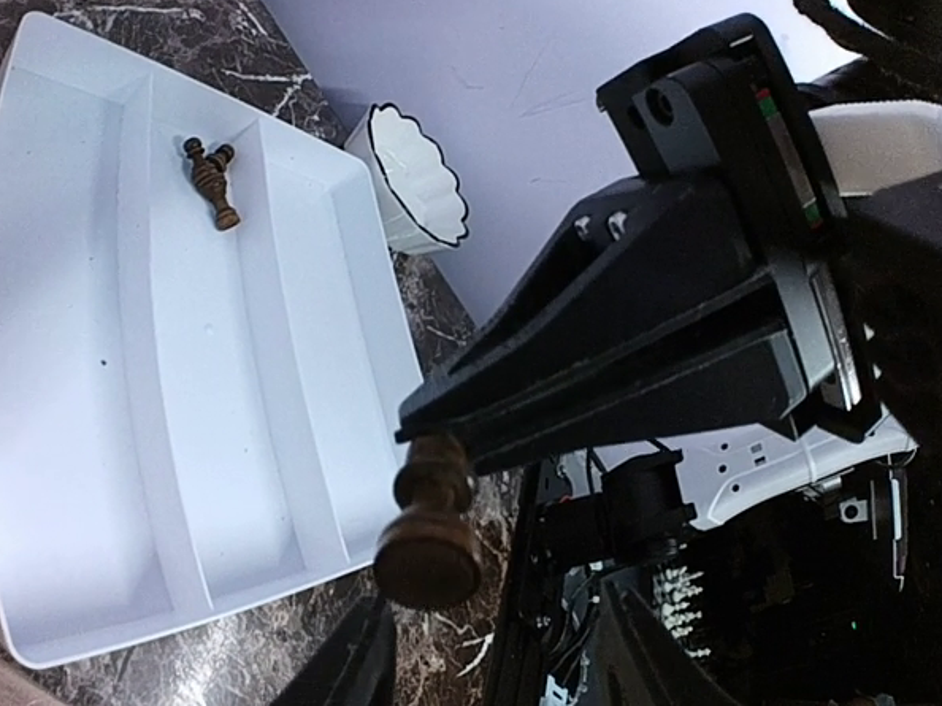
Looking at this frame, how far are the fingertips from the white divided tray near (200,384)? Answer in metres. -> 0.201m.
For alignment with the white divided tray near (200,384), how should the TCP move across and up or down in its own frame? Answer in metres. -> 0.139m left; 0.034m down.
